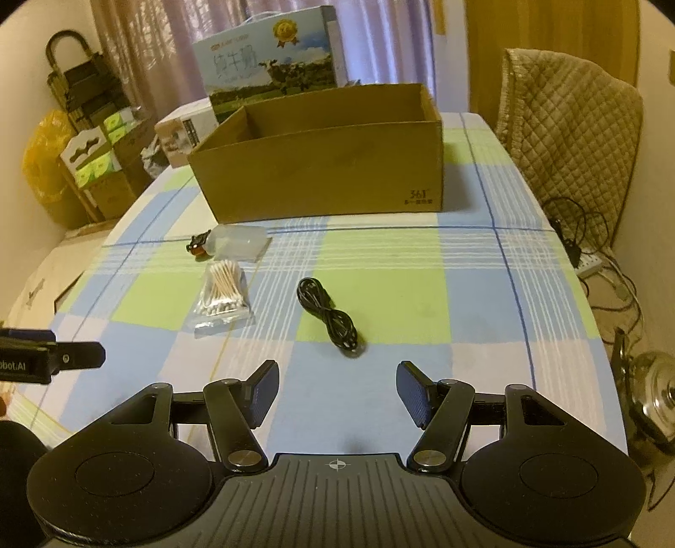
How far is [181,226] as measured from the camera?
492 millimetres

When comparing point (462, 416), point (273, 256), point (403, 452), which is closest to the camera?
point (462, 416)

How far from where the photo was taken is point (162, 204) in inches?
22.29

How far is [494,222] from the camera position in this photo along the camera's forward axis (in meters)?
0.369

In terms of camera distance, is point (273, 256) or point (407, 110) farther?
point (407, 110)

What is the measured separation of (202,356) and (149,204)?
46.9cm

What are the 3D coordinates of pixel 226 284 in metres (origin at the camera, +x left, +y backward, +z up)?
(0.128, -0.345, 0.008)

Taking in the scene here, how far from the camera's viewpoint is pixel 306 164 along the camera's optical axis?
1.200ft

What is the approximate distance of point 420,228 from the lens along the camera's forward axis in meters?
0.384

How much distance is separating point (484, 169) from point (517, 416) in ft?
1.629

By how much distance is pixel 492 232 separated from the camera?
35.8 centimetres

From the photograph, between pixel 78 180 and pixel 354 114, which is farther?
pixel 78 180

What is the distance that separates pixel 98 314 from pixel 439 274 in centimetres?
48.3

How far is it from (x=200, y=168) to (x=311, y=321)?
0.268 metres

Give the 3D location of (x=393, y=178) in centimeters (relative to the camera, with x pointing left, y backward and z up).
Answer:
(-6.8, -36.6, 13.9)

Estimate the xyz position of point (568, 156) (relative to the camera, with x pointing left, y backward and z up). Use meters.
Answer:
(-0.573, -0.576, 0.338)

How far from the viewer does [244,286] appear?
0.367m

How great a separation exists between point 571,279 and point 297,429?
1.078 feet

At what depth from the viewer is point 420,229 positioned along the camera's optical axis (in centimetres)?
38.2

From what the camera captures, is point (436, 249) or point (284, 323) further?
point (436, 249)

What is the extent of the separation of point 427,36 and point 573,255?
1153 mm

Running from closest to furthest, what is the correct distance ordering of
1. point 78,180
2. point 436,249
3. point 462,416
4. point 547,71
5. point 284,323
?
point 462,416 < point 284,323 < point 436,249 < point 547,71 < point 78,180

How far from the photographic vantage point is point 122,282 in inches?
16.62
